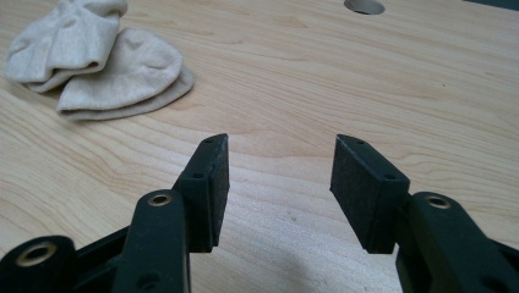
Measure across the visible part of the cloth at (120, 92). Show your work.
Physical size ≈ 7.6 cm
Opposite edges: (93, 119), (171, 45)
Size in the image = √((171 − 93)² + (119 − 45)²) = 108 px
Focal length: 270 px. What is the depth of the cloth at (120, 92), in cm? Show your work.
Depth = focal length × physical size ÷ size in the image = 270 × 7.6 ÷ 108 = 19.0 cm
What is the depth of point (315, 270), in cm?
12.5
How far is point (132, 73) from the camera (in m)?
0.191
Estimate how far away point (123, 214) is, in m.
0.141
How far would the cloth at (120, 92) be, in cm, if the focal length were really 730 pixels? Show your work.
Depth = focal length × physical size ÷ size in the image = 730 × 7.6 ÷ 108 = 51.4 cm
